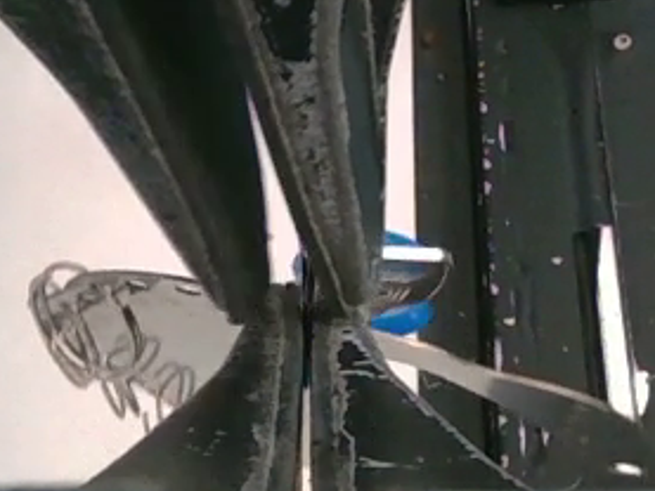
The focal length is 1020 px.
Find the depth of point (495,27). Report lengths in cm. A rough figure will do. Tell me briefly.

About 54 cm from the camera.

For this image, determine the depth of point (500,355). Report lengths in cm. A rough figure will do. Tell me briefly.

Roughly 47 cm from the viewpoint.

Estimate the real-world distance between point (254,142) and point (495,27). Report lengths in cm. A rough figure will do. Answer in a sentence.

I'd say 44 cm.

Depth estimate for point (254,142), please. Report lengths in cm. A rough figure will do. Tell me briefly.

Estimated at 12 cm.

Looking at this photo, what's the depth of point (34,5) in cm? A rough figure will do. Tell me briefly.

Approximately 9 cm.

